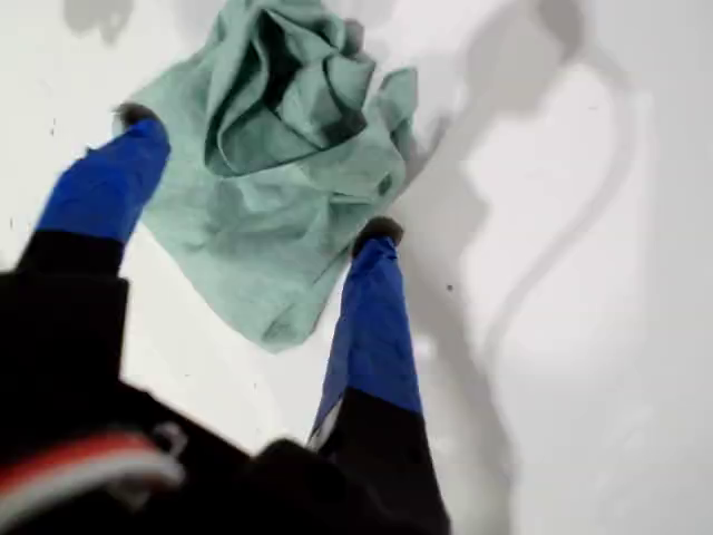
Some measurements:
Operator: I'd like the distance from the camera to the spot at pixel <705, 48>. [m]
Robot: 0.244 meters
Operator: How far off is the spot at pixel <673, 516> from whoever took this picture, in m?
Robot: 0.293 meters
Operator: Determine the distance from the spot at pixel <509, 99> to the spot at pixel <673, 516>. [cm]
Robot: 23.7 centimeters
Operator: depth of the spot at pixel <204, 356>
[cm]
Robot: 37.2 centimeters
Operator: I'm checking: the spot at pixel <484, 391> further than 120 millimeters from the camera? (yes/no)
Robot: yes
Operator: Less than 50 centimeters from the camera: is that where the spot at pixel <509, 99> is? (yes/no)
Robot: yes
